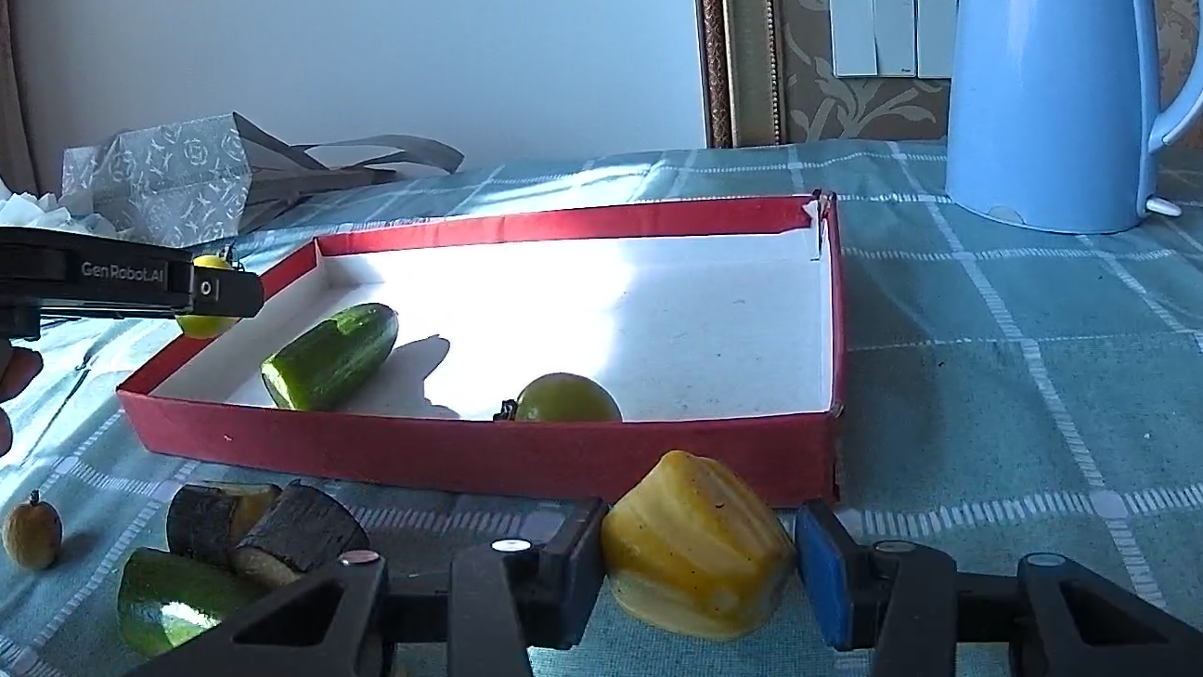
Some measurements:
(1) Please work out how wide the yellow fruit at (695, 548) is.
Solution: 1.4 inches
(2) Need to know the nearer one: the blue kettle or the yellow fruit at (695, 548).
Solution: the yellow fruit
